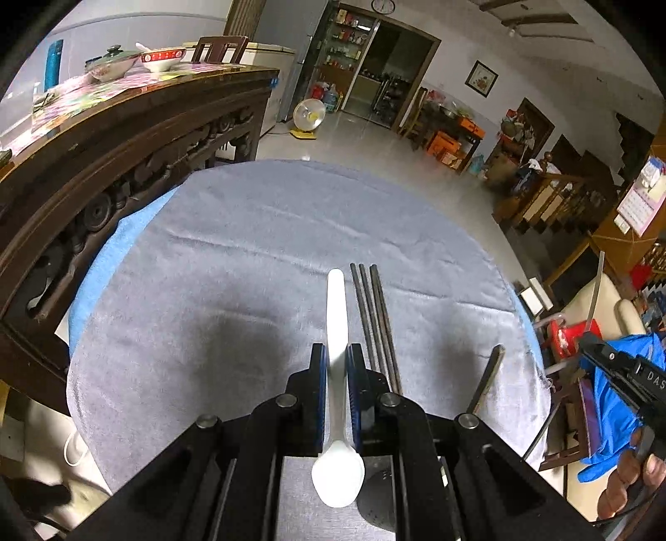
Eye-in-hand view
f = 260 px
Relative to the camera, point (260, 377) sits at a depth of 25.8 cm.
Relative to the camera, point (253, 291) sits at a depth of 32.1 cm.
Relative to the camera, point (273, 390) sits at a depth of 25.4 cm.
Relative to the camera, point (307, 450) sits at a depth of 6.5 cm.
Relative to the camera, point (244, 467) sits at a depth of 4.9 cm.
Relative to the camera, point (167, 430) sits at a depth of 18.5 cm.
